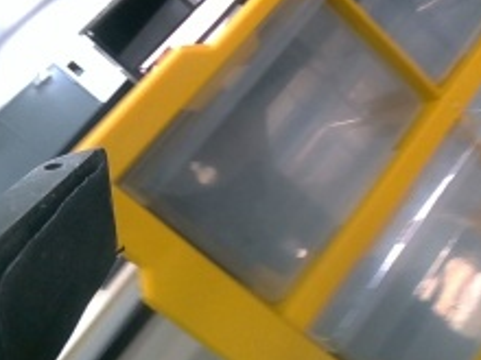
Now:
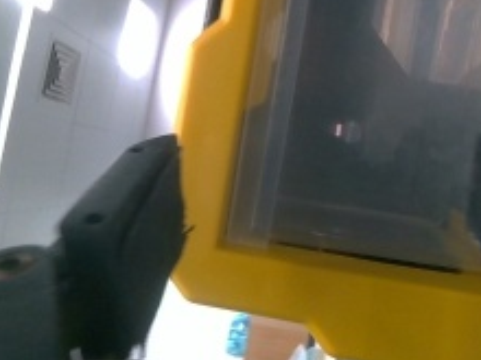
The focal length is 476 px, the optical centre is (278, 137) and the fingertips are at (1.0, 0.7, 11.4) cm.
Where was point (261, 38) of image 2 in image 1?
[225, 72]
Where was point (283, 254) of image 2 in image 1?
[155, 214]
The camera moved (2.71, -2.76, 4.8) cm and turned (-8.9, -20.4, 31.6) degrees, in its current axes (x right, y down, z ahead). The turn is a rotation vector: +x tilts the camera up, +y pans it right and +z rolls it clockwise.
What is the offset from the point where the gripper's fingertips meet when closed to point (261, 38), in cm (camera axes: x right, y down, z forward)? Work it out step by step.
Match in image 1: (225, 72)
Lens distortion: small
Without the rotation = (225, 72) rotated by (8.9, 20.4, -31.6) degrees = (341, -11)
Disparity in x = 341 - 261 = 80 px
Pixels from centre = 341 - 278 = 63 px
Depth = (focal length × move right - pixels from centre × move ahead) / disparity = (476 × 2.71 - 63 × 4.8) / 80 = (1289.96 - 302.4) / 80 = 987.56 / 80 = 12.3 cm
Right of the camera = (x - centre x) × depth / focal length = (261 - 278) × 12.3 / 476 = -0.4 cm
Down from the camera = (y - centre y) × depth / focal length = (38 - 137) × 12.3 / 476 = -2.6 cm
Offset = (right, down, depth) - fingertips = (-0.4, -2.6, 12.3) - (1.0, 0.7, 11.4) = (-1.4, -3.3, 0.9) cm
Between the fingers? no
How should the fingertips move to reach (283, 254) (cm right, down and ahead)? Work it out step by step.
Match in image 1: (155, 214)
Lens distortion: small
Without the rotation = (155, 214) rotated by (8.9, 20.4, -31.6) degrees = (357, 148)
Disparity in y = 148 - 254 = -106 px
Pixels from centre = 148 - 137 = 11 px
Depth = (focal length × move down - pixels from centre × move ahead) / disparity = (476 × (-2.76) - 11 × 4.8) / (-106) = (-1313.76 - 52.8) / (-106) = -1366.56 / (-106) = 12.9 cm
Right of the camera = (x - centre x) × depth / focal length = (283 - 278) × 12.9 / 476 = 0.1 cm
Down from the camera = (y - centre y) × depth / focal length = (254 - 137) × 12.9 / 476 = 3.2 cm
Offset = (right, down, depth) - fingertips = (0.1, 3.2, 12.9) - (1.0, 0.7, 11.4) = (-0.9, 2.5, 1.5) cm
Between the fingers? no
